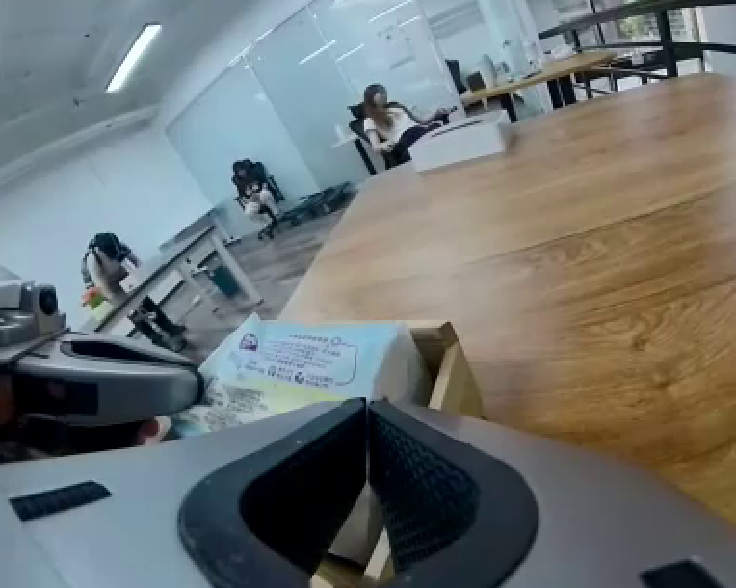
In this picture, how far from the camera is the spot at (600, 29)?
116.3in, roughly.

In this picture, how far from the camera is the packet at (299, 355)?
5.8in, roughly.

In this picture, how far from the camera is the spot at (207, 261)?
172.2in, roughly.

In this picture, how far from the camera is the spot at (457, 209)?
15.4in, roughly.

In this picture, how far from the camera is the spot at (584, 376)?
6.0in, roughly.

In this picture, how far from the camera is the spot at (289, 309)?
15.6in, roughly.

